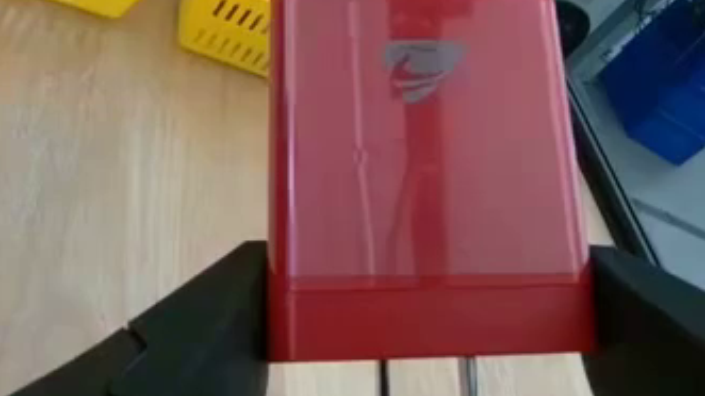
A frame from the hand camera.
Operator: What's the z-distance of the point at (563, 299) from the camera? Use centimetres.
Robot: 9.3 centimetres
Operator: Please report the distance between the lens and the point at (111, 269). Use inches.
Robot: 10.4 inches
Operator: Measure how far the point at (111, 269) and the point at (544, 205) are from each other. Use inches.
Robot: 8.2 inches
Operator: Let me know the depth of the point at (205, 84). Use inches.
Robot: 14.2 inches
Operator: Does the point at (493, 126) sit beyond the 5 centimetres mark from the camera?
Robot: yep
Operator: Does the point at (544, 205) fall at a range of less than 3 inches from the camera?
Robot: nope
